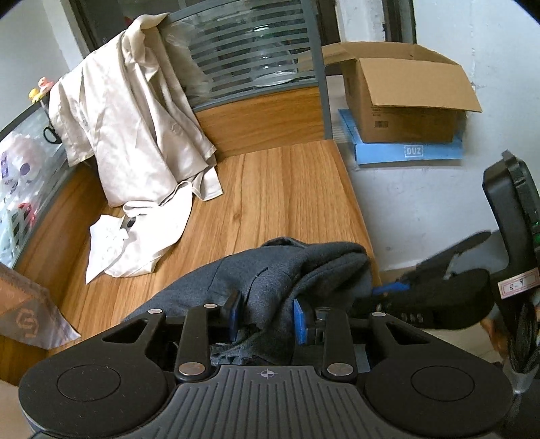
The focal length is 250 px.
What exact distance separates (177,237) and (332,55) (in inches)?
19.70

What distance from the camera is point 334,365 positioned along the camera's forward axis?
6.1cm

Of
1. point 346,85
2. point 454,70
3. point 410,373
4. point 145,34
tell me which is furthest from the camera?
point 346,85

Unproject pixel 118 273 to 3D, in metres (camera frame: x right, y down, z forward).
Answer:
(-0.264, 0.069, 0.384)

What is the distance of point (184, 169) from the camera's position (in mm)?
476

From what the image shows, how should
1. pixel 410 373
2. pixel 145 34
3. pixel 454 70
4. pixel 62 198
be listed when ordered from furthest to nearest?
1. pixel 62 198
2. pixel 454 70
3. pixel 145 34
4. pixel 410 373

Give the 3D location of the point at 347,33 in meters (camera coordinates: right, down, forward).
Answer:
(0.313, -0.810, 0.756)

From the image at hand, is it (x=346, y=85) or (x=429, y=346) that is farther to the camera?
(x=346, y=85)

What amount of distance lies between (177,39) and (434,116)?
22.22 inches

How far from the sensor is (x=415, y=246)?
848 millimetres

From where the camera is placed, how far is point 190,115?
447mm

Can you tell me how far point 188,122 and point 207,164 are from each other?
96 mm

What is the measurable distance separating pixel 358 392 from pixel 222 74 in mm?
506

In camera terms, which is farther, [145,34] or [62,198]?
[62,198]

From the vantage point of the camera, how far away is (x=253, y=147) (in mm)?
522

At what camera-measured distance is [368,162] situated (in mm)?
592

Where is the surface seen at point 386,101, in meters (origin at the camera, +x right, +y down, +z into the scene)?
(0.207, -0.234, 0.376)

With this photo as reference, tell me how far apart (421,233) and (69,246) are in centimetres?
105.1

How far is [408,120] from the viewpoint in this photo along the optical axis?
0.474 meters

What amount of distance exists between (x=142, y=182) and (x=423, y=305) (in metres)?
0.490

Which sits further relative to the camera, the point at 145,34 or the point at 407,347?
the point at 145,34

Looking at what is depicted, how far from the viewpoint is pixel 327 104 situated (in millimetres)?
439

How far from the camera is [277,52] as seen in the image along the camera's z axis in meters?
0.371
